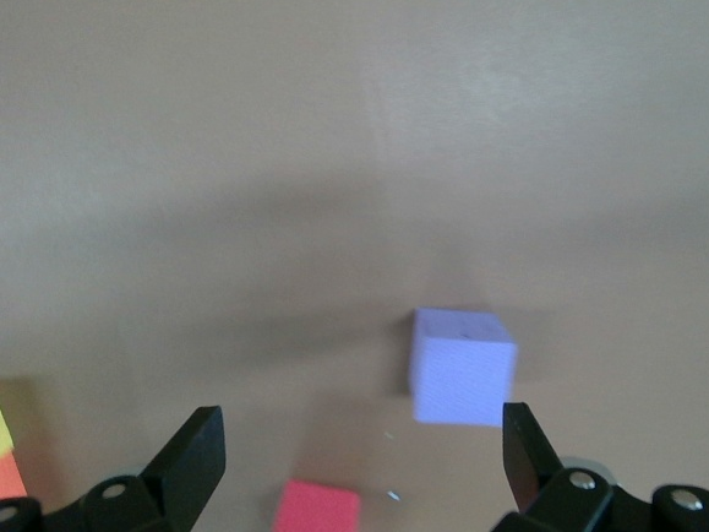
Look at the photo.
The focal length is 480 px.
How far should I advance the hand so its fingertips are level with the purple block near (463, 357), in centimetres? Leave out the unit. 14.2
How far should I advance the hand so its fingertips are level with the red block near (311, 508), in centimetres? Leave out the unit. 18.6
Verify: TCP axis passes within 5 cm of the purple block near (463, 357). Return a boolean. False
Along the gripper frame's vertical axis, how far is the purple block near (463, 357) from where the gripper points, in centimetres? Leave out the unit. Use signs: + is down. 3.4
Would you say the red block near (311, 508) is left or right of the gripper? left
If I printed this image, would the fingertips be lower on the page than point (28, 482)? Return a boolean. False
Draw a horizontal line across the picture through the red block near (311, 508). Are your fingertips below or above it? Above
